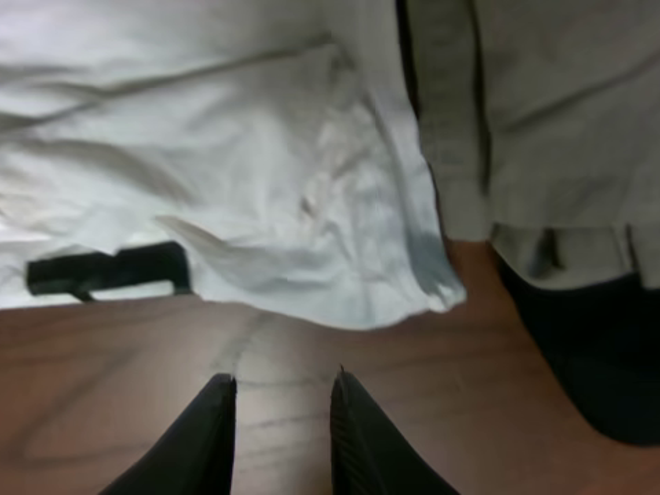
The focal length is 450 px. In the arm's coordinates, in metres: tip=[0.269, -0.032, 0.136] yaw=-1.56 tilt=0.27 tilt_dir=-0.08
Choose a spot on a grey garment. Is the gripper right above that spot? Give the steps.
Grey garment: pixel (572, 87)
Going straight down, the gripper lands at: (277, 267)
Offset right in the image ≈ 0.115 m
Offset up in the image ≈ 0.084 m
Image right, in the arm's axes = (cos(yaw), sin(yaw)) = (cos(-1.56), sin(-1.56)) = (0.011, -1.000)
Image up, in the arm's axes = (-sin(yaw), cos(yaw)) = (1.000, 0.011)
Move = offset right × image right + offset up × image up = 0.115 × (0.011, -1.000) + 0.084 × (1.000, 0.011) = (0.085, -0.114) m
New position = tip + move = (0.269, -0.032) + (0.085, -0.114) = (0.354, -0.146) m
Distance to move = √(0.085² + (-0.114)²) = 0.142 m
Lined up (within 0.02 m)? 0.142 ≥ 0.02, so no
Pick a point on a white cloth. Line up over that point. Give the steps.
White cloth: pixel (74, 125)
Going straight down, the gripper lands at: (277, 267)
Offset right in the image ≈ -0.102 m
Offset up in the image ≈ 0.073 m
Image right, in the arm's axes = (cos(yaw), sin(yaw)) = (cos(-1.56), sin(-1.56)) = (0.011, -1.000)
Image up, in the arm's axes = (-sin(yaw), cos(yaw)) = (1.000, 0.011)
Move = offset right × image right + offset up × image up = -0.102 × (0.011, -1.000) + 0.073 × (1.000, 0.011) = (0.072, 0.103) m
New position = tip + move = (0.269, -0.032) + (0.072, 0.103) = (0.341, 0.071) m
Distance to move = √(0.072² + 0.103²) = 0.126 m
Lined up to begin with (within 0.02 m)? 0.126 ≥ 0.02, so no
